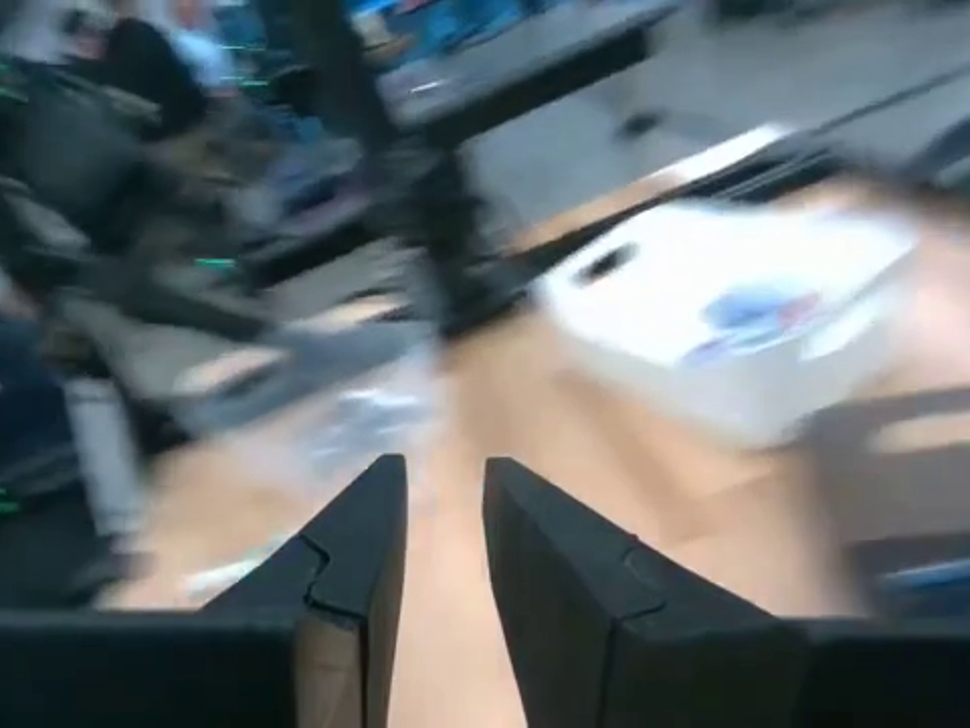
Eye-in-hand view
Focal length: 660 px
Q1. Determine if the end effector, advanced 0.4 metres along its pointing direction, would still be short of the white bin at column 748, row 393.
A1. No.

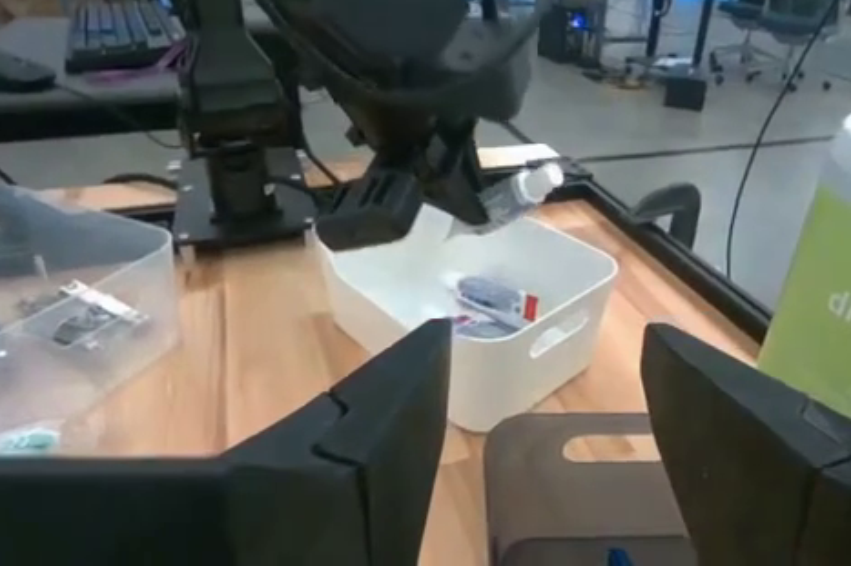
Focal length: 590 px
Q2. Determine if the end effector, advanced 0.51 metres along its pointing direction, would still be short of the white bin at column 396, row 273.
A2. No.

